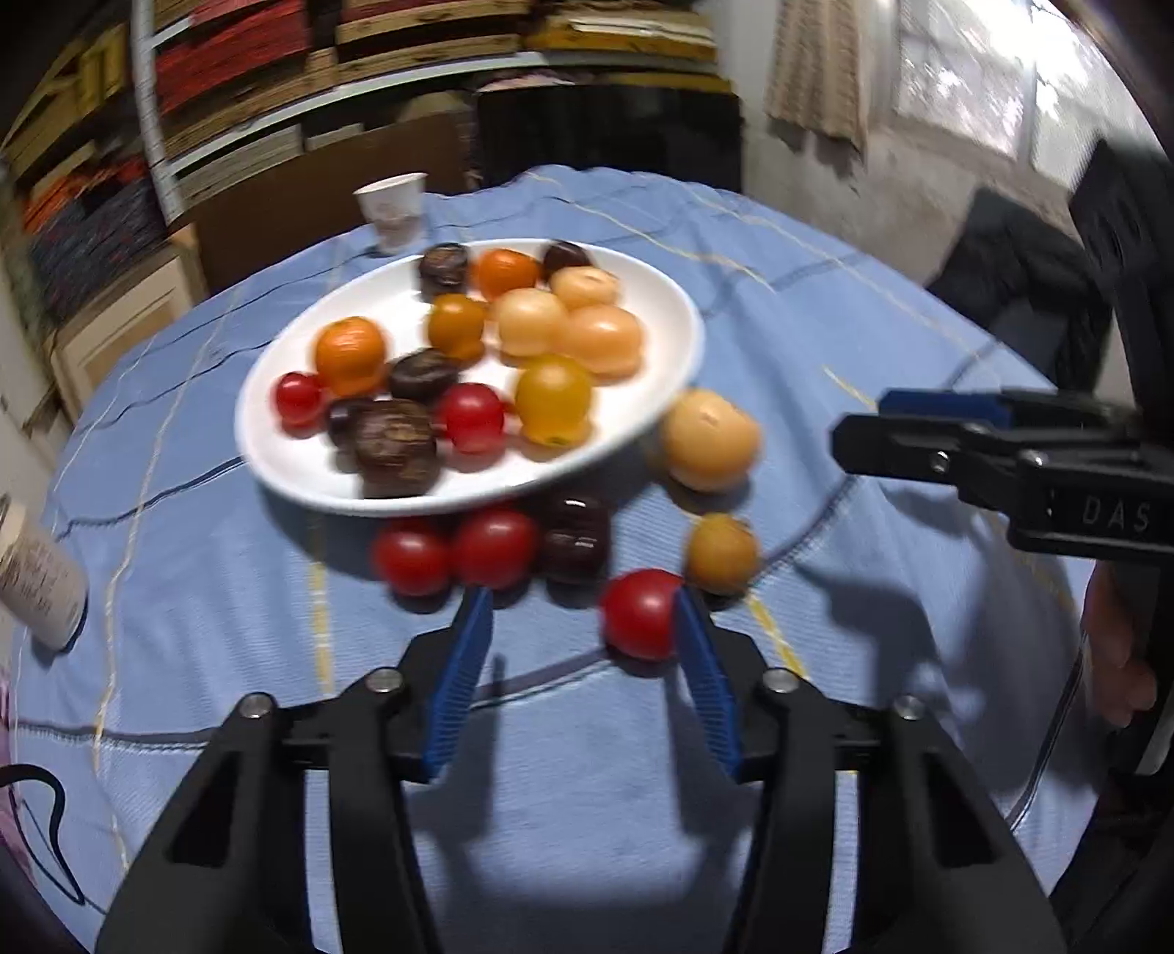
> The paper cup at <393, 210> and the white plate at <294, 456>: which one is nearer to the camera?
the white plate
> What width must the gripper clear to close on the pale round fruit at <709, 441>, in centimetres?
4.0 centimetres
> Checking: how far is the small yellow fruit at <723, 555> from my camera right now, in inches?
5.6 inches
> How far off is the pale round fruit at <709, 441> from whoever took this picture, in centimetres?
16.4 centimetres
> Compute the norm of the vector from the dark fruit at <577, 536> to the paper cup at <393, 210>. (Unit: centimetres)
43.1 centimetres
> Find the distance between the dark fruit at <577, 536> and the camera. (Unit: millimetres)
146 millimetres
